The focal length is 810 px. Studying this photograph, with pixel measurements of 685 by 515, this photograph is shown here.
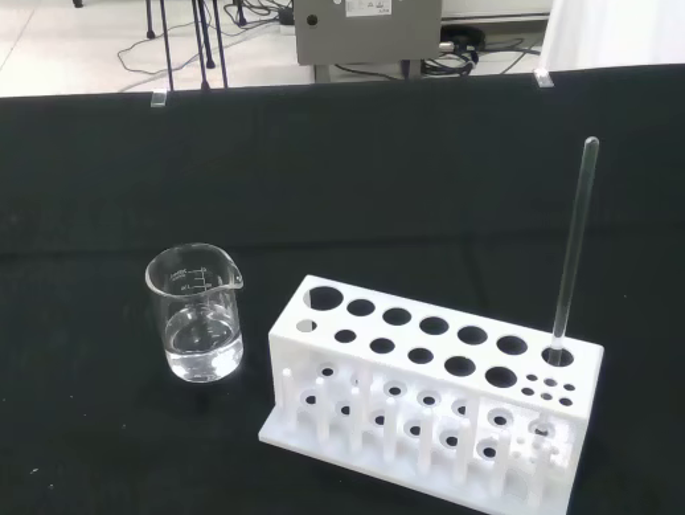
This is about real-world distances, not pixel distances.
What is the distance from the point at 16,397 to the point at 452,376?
0.358 metres

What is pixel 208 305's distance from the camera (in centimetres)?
62.2

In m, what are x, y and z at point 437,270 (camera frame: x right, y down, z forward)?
(0.090, 0.013, 0.772)

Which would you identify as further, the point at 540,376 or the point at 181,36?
the point at 181,36

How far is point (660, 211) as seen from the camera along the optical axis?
33.00 inches

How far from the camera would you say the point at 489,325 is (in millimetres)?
587

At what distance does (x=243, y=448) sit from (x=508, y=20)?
2.487m

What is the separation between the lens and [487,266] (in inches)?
30.48

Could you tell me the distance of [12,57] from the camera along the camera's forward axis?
2.860 m

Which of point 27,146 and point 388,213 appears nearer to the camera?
point 388,213

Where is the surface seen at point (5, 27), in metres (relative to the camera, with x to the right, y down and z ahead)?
(-1.260, -0.863, 3.063)

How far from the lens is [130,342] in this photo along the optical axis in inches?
27.69

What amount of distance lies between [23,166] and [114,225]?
6.90 inches

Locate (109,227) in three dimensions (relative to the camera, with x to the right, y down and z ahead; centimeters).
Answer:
(-24.2, -3.1, 83.7)

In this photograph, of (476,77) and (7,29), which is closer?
(476,77)

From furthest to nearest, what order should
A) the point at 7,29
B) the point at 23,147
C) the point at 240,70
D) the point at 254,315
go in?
the point at 7,29 → the point at 240,70 → the point at 23,147 → the point at 254,315

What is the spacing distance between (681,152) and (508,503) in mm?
530

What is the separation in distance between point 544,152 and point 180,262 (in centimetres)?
47.1

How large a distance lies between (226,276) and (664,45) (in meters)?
1.057

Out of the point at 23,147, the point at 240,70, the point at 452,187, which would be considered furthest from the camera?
the point at 240,70

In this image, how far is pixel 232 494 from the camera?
0.580 meters

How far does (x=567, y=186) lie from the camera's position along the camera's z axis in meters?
0.877

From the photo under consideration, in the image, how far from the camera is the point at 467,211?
845 mm
